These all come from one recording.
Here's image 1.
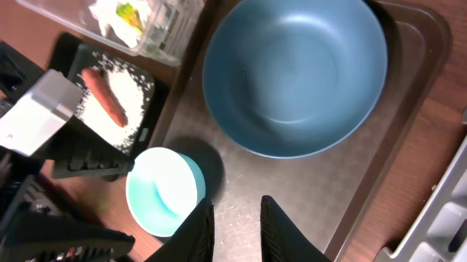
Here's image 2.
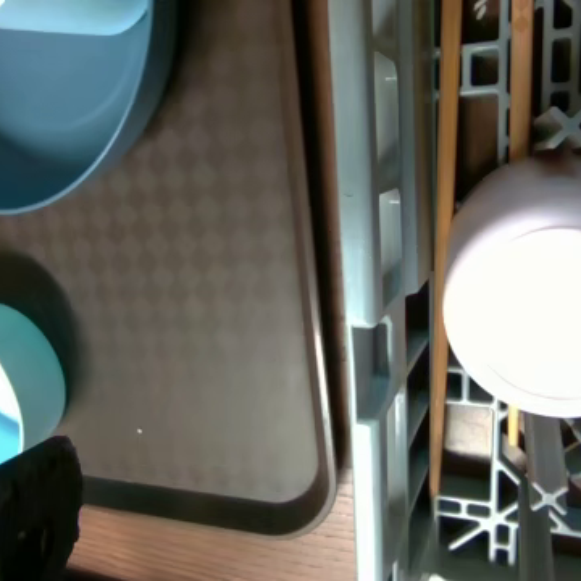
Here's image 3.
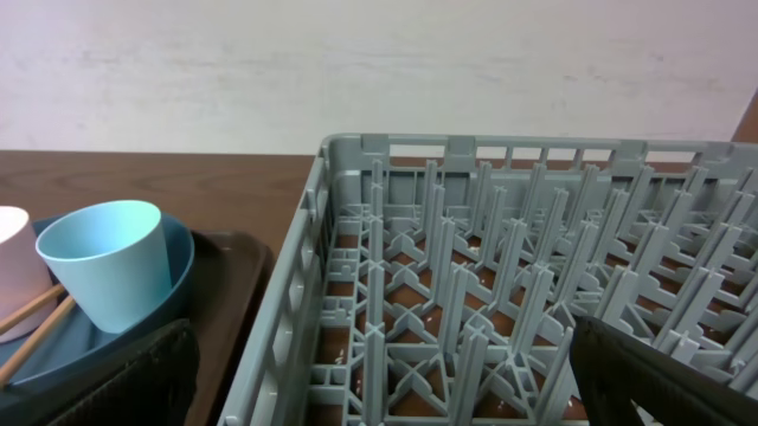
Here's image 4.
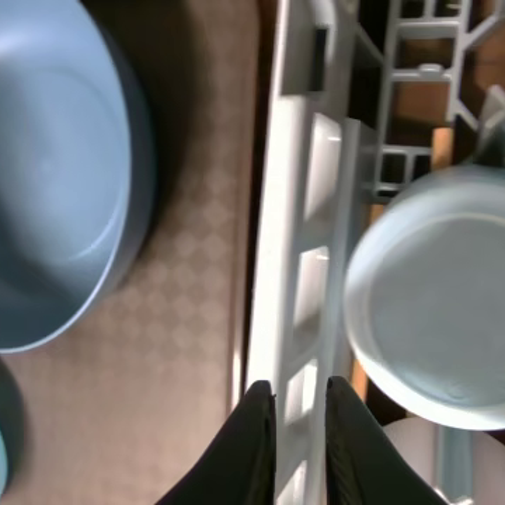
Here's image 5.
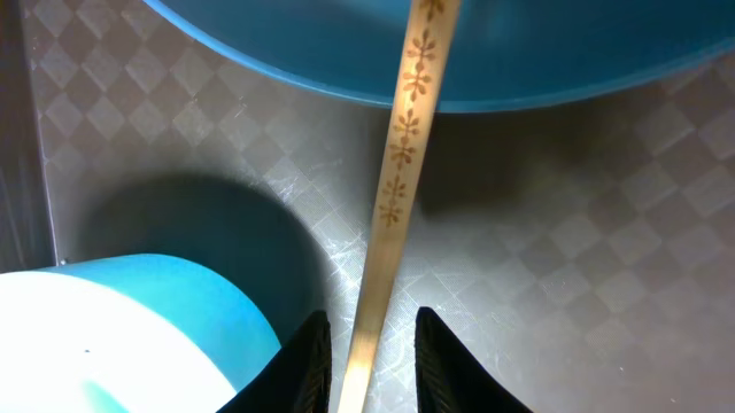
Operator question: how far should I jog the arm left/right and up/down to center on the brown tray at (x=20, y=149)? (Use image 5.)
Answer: Depth aside, aligning with the brown tray at (x=20, y=149) needs a move of 132 millimetres left and 32 millimetres up.
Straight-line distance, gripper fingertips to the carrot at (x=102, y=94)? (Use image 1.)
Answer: The carrot at (x=102, y=94) sits 395 millimetres from the gripper's fingertips.
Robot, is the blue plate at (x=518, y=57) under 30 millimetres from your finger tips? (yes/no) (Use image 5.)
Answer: No
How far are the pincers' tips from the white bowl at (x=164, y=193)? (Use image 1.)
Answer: Measured from the fingertips, the white bowl at (x=164, y=193) is 303 millimetres away.
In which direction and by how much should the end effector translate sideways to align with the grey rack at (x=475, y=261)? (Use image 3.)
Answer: The TCP must translate sideways to align with the grey rack at (x=475, y=261), by 98 millimetres right.
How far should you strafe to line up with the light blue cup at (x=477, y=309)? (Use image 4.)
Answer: The side-to-side move that centers the gripper on the light blue cup at (x=477, y=309) is 41 millimetres right.
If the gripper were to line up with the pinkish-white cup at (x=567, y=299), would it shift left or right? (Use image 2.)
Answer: Aligning the TCP with the pinkish-white cup at (x=567, y=299) requires a shift to the right.
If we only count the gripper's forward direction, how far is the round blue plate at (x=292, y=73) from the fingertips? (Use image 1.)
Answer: The remaining forward travel before the fingers are even with the round blue plate at (x=292, y=73) is 235 millimetres.
